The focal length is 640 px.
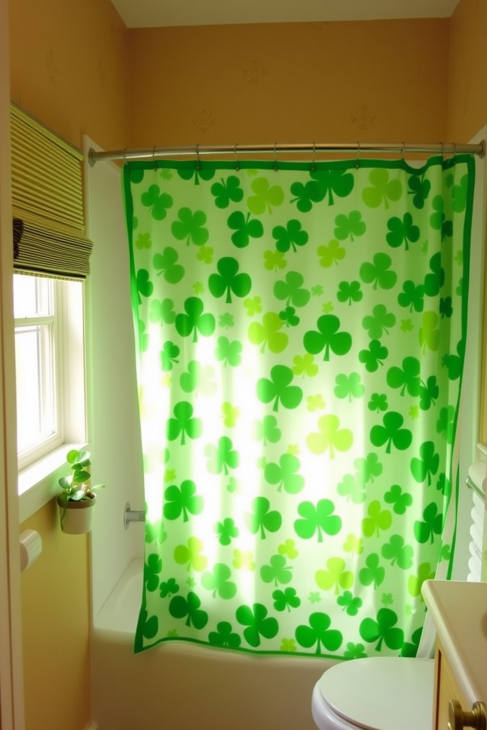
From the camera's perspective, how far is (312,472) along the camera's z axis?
213 centimetres

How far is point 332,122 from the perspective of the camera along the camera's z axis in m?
2.60

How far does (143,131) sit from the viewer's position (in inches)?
105

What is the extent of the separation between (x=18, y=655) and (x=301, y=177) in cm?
155

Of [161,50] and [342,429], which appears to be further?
[161,50]

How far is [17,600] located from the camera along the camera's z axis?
51.4 inches

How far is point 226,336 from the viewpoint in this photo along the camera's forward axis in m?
2.10

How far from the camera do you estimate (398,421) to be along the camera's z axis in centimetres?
210

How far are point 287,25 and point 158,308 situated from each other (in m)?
1.33

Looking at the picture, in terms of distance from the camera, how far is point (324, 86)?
258 centimetres

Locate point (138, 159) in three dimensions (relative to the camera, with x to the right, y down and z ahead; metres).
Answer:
(-0.39, -0.76, 2.36)

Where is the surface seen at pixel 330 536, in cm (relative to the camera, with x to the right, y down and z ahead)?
(29, 58, 215)

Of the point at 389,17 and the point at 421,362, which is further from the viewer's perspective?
the point at 389,17

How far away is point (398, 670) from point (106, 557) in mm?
1116

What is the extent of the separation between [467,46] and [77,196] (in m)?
1.49

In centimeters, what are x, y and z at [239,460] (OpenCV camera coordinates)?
(-1, 32, 215)

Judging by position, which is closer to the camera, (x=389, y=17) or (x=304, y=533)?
(x=304, y=533)

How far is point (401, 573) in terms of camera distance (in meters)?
2.15

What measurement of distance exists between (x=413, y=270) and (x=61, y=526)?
1.35 metres

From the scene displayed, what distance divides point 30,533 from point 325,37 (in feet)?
7.07

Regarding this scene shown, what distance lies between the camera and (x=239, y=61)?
8.55 feet
